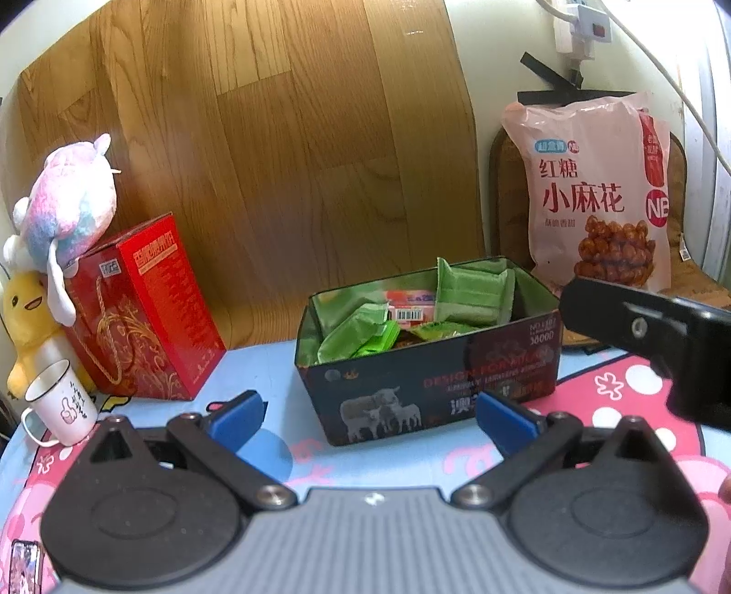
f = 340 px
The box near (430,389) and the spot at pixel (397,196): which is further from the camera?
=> the spot at pixel (397,196)
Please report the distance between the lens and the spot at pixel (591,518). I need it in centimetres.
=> roughly 4.4 cm
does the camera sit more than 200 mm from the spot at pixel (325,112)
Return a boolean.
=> true
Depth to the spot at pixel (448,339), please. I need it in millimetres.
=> roughly 216 mm
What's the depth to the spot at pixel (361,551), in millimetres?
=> roughly 45 mm
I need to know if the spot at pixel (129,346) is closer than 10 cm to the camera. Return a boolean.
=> false
